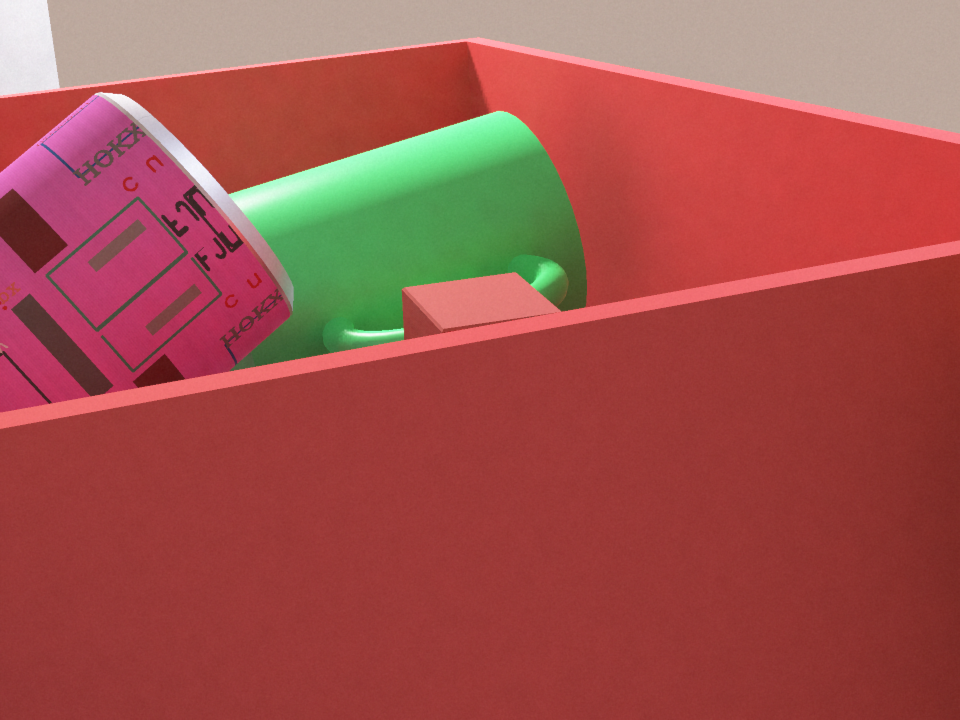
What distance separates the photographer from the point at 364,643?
272mm

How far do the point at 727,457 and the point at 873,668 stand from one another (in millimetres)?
53

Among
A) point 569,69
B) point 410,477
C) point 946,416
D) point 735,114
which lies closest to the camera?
point 410,477

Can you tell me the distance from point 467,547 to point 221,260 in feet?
0.525

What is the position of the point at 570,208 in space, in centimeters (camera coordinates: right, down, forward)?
(2.7, -4.6, 53.0)

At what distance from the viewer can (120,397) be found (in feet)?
0.830

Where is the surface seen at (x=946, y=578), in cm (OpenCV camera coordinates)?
(8.3, 3.9, 31.1)

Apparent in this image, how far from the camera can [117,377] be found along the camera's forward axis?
16.14 inches

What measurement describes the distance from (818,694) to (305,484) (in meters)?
0.105

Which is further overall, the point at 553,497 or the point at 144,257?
the point at 144,257

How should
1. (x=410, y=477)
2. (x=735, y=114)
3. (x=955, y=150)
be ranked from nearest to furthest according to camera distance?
(x=410, y=477), (x=955, y=150), (x=735, y=114)

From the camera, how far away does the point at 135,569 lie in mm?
255

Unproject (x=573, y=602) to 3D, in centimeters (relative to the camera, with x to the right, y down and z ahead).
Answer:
(1.5, 3.9, 28.4)

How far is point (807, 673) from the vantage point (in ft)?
1.000

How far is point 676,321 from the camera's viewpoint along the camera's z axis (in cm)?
27.8

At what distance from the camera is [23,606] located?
25.0cm

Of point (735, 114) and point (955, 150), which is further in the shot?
point (735, 114)

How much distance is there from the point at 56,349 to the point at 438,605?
16.1 centimetres

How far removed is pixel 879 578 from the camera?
0.306 m

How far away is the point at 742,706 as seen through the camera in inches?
11.86

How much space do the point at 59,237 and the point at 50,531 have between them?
0.551ft

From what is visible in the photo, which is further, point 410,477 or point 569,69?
point 569,69
